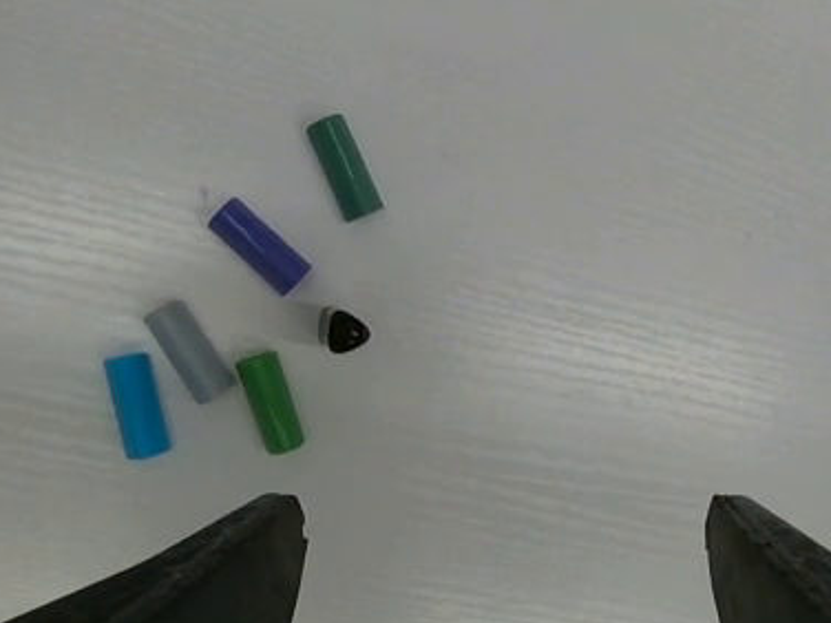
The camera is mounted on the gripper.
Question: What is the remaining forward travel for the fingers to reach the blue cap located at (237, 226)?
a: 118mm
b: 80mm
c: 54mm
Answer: a

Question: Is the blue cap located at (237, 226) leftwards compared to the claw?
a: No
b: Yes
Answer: b

